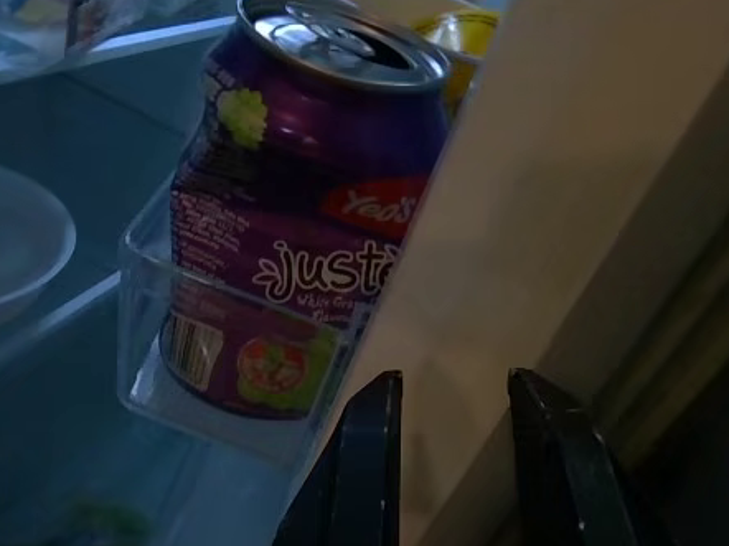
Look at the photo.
Q1. camera to the point at <348, 474> distance pls
A1. 78mm.

Q2. Quick one: depth of the point at <505, 337>?
A2. 109mm.

Q3. Estimate the distance from the camera to the point at <629, 494>.
A3. 75mm.

Q4. Say the depth of the point at <423, 500>.
A4. 121mm.

Q5. So how far away from us is the point at <592, 515> in this picture?
A5. 70mm.

Q6. how far away is the point at <558, 421> from the camera in this shot
A6. 85mm.

